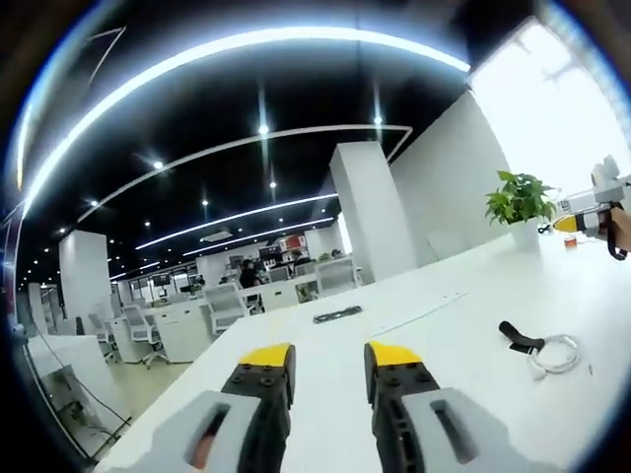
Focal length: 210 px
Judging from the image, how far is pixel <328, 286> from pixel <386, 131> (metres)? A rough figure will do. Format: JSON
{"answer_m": 2.6}

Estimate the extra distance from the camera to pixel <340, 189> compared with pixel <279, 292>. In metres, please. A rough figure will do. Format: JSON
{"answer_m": 0.8}

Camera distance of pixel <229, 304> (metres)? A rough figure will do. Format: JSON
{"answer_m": 2.1}

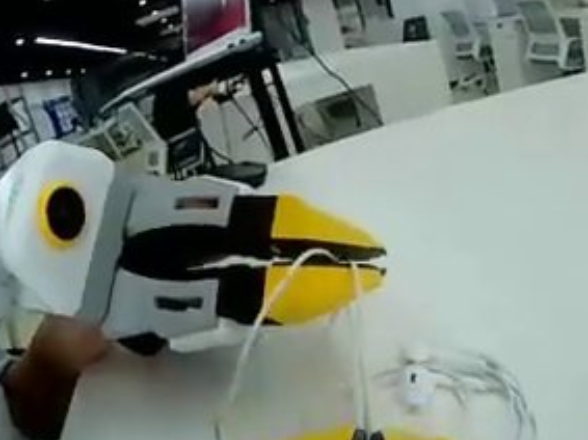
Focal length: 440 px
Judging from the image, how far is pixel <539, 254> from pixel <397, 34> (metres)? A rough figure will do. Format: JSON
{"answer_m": 3.0}

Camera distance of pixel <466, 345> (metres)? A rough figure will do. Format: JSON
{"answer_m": 0.2}

